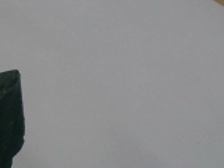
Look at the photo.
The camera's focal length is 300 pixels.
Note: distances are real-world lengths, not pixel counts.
The point at (103, 108) and the point at (212, 106) sit about 10.1 cm from each other.
The z-distance from the camera to the point at (96, 2) is 34.5 cm.
The point at (212, 106) is at a depth of 26.5 cm.
The picture puts the point at (170, 84) at a depth of 27.2 cm.
The z-distance from the camera to the point at (103, 108) is 22.7 cm.
Between the point at (17, 103) and the point at (99, 149), the greater distance from the camera belongs to the point at (99, 149).
Seen from the camera, the point at (113, 39) lies at a depth of 29.8 cm.
The distance separating the point at (113, 39) and the point at (17, 103) is roughly 21.4 cm.
